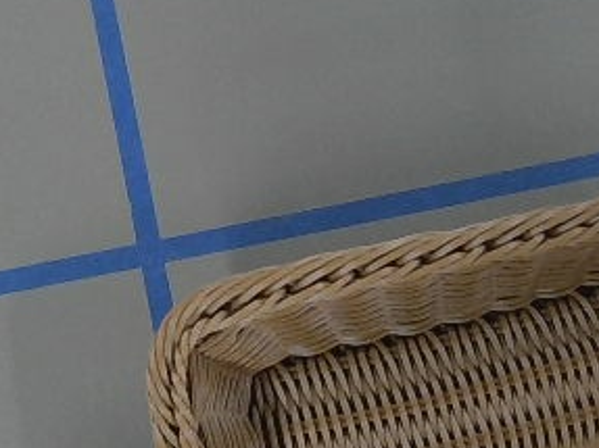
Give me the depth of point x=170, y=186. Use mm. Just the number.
409
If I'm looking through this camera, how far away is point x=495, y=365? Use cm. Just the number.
40.1
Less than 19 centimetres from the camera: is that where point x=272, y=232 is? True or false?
False.
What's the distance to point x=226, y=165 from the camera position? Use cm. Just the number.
41.3
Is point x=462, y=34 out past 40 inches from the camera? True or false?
False.
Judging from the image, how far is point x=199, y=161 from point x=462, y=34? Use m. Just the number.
0.128
